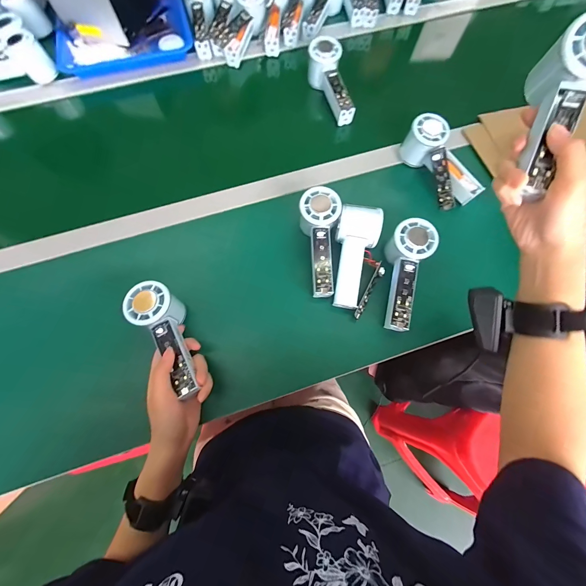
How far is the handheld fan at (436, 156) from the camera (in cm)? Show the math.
Edges: (415, 117), (465, 205)
True size ≈ 16.3 cm
Size in the image = √((465 - 415)² + (205 - 117)²) = 101 px
Focal length ≈ 270 px
Distance from the camera = focal length · true size / size in the image = 270 · 16.3 / 101 = 43.6 cm
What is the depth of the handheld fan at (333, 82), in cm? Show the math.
Edges: (319, 35), (339, 126)
True size ≈ 17.2 cm
Size in the image = √((339 - 319)² + (126 - 35)²) = 93 px
Distance from the camera = focal length · true size / size in the image = 270 · 17.2 / 93 = 49.9 cm
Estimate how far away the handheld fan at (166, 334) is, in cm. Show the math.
Edges: (131, 287), (198, 390)
True size ≈ 15.6 cm
Size in the image = √((198 - 131)² + (390 - 287)²) = 123 px
Distance from the camera = focal length · true size / size in the image = 270 · 15.6 / 123 = 34.2 cm
